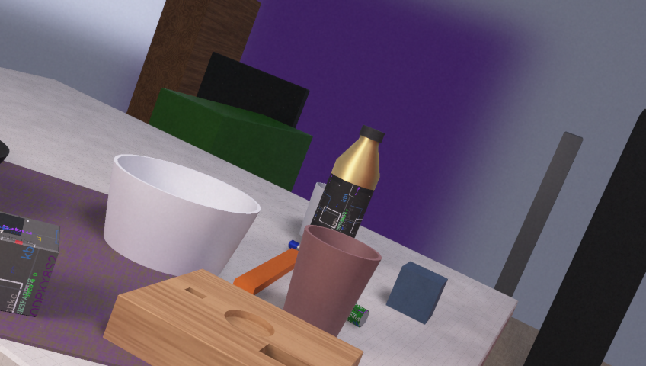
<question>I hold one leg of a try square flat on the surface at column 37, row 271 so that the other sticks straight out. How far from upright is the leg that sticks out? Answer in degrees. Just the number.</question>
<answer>90</answer>
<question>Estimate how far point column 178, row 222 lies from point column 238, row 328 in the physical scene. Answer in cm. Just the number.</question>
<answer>13.1</answer>
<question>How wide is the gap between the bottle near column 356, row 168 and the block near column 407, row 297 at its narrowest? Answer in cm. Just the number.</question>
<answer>8.4</answer>
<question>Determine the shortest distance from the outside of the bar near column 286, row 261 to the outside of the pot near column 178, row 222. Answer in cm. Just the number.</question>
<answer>1.6</answer>
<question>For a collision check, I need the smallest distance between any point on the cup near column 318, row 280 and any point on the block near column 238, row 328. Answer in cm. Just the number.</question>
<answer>3.2</answer>
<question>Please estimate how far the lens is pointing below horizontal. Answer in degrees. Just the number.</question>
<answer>7</answer>
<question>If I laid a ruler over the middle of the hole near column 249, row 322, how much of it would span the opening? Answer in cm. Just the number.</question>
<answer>3.6</answer>
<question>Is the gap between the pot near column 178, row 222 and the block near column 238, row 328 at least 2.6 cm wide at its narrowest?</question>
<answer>yes</answer>
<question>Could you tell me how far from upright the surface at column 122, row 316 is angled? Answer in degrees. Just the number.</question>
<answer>0</answer>
